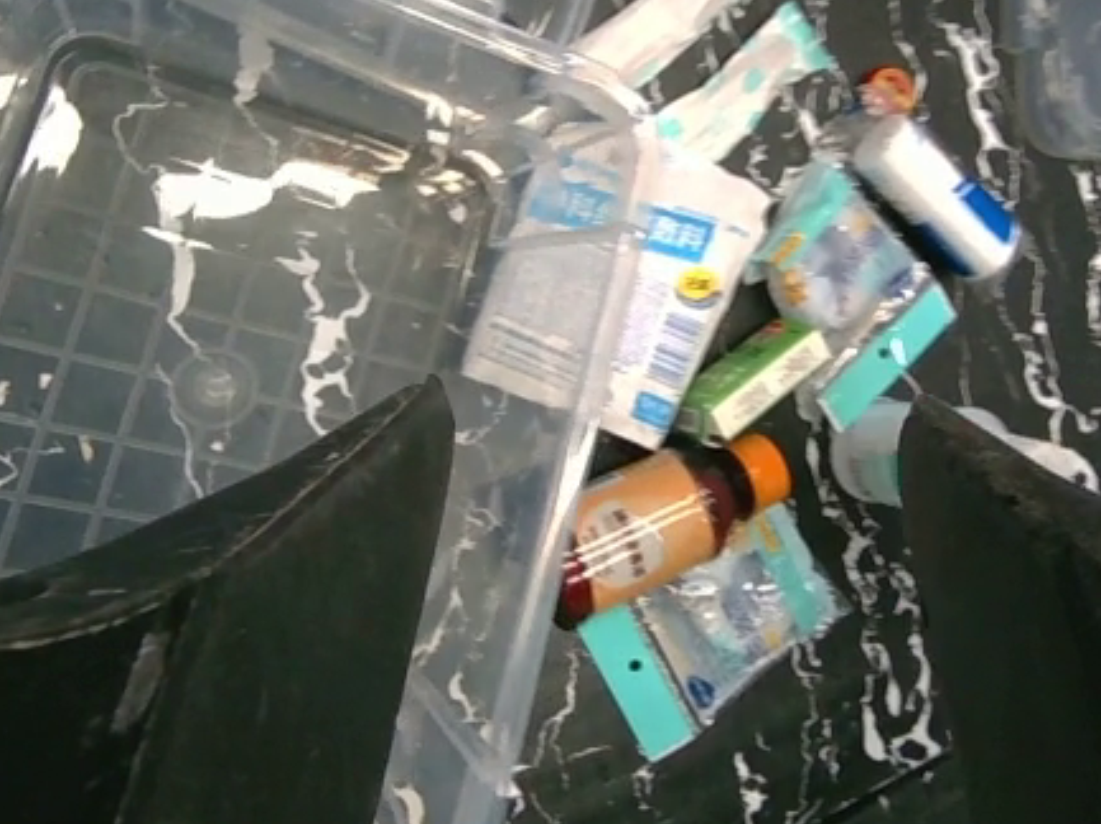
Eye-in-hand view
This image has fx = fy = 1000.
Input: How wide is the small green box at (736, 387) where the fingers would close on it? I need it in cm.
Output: 2.7 cm
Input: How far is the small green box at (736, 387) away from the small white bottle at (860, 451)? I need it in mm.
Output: 86 mm
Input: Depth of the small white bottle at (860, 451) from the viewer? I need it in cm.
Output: 42.8 cm
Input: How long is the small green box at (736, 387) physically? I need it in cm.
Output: 6.4 cm
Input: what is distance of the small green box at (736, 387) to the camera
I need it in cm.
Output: 37.3 cm
